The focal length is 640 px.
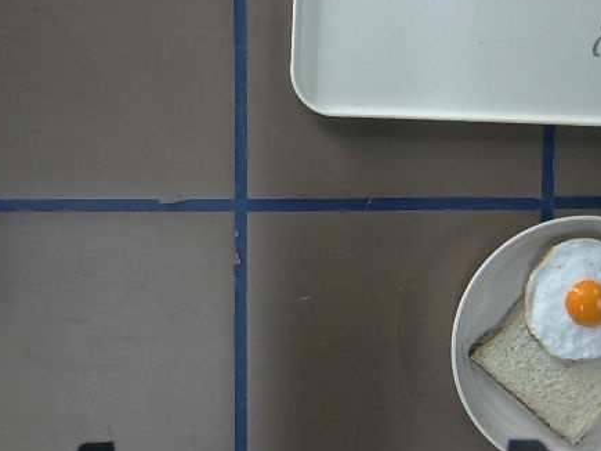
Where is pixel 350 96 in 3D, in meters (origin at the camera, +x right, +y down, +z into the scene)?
(0.038, -0.100, 0.501)

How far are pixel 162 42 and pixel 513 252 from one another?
314mm

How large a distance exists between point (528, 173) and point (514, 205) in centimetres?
2.7

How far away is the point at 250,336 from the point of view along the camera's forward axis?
1.675ft

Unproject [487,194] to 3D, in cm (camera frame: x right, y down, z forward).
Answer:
(14.6, -2.4, 51.6)

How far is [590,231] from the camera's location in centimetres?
50.6

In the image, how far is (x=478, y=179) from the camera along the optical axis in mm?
515

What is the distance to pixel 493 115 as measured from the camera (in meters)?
0.507

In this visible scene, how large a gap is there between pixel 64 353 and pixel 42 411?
51 mm

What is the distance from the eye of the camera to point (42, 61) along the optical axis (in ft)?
1.591

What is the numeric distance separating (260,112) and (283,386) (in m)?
0.219

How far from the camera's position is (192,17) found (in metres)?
0.491

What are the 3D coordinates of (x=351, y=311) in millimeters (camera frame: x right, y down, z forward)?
(40, 69, 515)

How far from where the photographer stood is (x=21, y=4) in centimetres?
48.1

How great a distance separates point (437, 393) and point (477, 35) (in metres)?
0.283

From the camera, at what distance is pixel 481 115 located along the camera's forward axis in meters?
0.506

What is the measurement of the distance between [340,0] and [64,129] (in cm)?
23.6

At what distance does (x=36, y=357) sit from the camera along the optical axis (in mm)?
499
